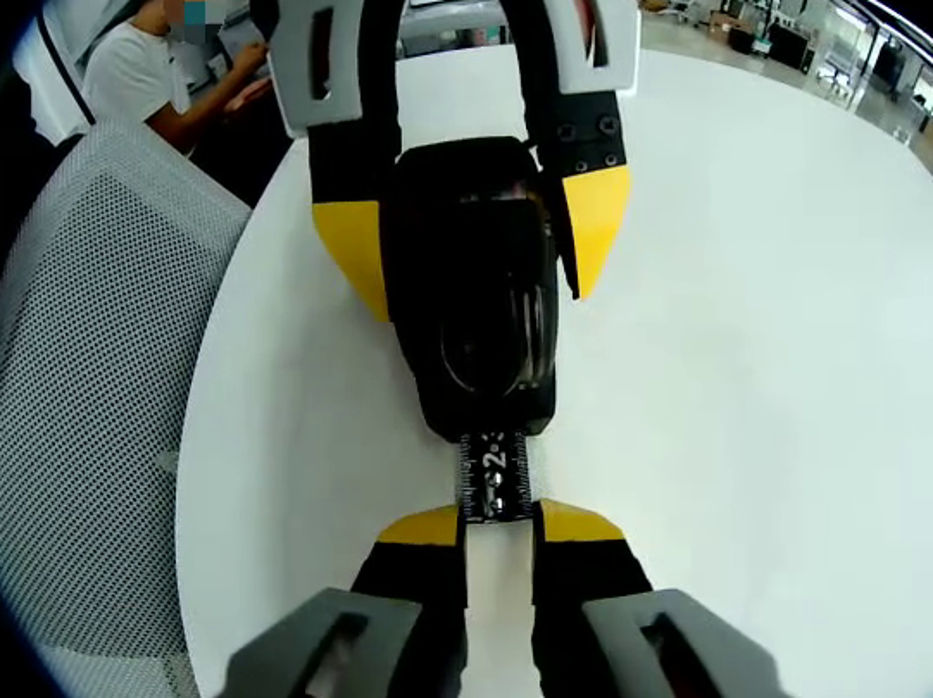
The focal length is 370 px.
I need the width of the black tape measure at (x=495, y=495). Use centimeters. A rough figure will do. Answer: About 2 cm across.
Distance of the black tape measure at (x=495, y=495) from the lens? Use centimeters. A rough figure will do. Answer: Approximately 11 cm.
